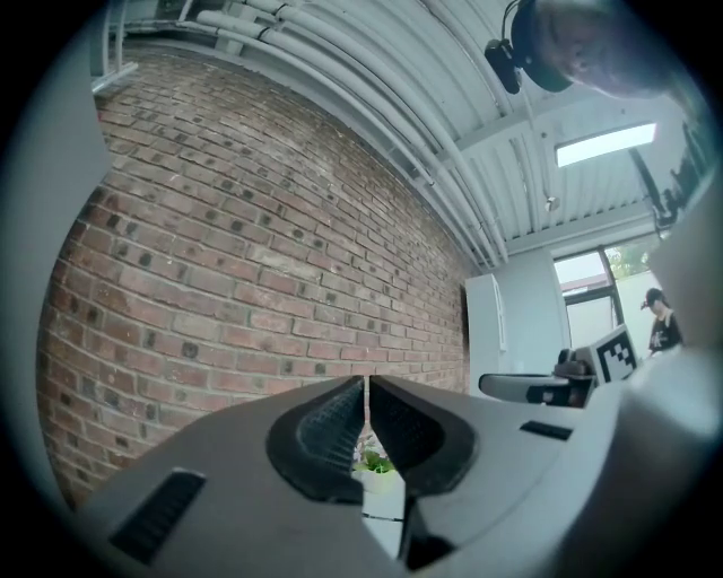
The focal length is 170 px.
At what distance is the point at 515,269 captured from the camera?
1983mm

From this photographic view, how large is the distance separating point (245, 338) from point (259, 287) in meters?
0.142

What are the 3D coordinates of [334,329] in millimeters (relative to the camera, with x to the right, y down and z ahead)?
(-98, 134, 565)

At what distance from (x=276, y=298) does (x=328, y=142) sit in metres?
0.841

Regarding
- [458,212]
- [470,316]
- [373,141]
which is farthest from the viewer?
[458,212]

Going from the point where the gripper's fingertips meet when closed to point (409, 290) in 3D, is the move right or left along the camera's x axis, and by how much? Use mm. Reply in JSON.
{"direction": "right", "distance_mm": 239}

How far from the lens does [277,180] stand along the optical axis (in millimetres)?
511

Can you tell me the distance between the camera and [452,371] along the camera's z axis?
3.633 feet

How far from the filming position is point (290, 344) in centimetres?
45.6

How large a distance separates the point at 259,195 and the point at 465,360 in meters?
1.783

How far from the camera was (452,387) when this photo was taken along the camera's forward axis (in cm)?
107.5

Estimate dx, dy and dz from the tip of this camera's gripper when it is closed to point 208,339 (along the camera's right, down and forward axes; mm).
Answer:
(-384, 67, 209)

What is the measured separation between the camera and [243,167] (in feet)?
1.413

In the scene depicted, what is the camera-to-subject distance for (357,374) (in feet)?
1.916

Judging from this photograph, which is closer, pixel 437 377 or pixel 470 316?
pixel 437 377

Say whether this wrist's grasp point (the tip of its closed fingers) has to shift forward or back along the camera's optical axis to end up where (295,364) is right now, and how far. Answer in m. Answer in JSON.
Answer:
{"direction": "forward", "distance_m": 0.342}

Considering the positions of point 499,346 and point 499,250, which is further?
point 499,250

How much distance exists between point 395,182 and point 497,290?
1.311m

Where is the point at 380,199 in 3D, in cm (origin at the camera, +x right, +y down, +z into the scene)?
(9.3, -51.7, 90.1)

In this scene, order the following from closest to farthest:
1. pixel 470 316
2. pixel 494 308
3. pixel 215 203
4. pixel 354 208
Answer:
pixel 215 203 → pixel 354 208 → pixel 494 308 → pixel 470 316

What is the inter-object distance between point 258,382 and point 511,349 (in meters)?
2.583

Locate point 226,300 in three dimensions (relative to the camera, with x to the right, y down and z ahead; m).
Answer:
(-0.350, 0.029, 0.366)

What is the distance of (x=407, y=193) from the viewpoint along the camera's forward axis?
45.58 inches

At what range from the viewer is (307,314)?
1.678ft

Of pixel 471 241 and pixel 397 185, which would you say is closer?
pixel 397 185

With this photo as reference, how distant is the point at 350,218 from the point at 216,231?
516mm

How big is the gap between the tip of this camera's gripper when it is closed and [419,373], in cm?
87.6
